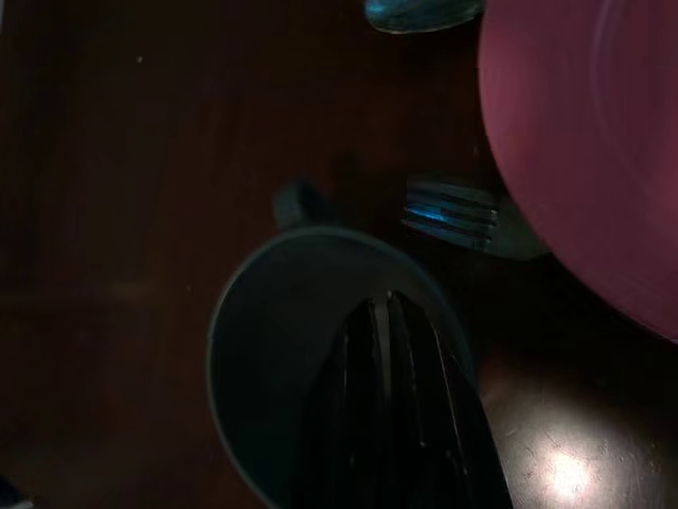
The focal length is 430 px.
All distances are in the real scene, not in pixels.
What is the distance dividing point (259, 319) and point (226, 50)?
0.169m

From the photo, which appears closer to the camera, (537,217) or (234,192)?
(537,217)

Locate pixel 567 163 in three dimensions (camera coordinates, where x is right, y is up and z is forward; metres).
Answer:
(0.079, 0.032, 0.154)

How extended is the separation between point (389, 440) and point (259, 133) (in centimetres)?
19.5

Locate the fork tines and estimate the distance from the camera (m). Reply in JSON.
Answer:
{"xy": [450, 208], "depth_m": 0.178}

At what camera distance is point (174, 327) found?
0.865 ft

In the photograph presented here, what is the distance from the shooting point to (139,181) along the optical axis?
0.283 meters

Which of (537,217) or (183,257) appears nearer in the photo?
(537,217)

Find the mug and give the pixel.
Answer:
[266, 351]

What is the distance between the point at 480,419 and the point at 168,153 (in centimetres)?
25.4

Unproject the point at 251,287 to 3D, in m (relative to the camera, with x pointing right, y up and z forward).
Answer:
(-0.033, -0.012, 0.154)

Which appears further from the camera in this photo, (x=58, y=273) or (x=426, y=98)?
(x=58, y=273)

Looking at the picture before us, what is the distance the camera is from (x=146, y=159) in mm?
280

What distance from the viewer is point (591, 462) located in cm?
15.7

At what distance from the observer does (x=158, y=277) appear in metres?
0.272

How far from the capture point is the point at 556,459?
163 millimetres

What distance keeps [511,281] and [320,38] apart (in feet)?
0.483

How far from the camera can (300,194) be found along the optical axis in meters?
0.152

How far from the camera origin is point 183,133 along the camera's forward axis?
0.862 ft
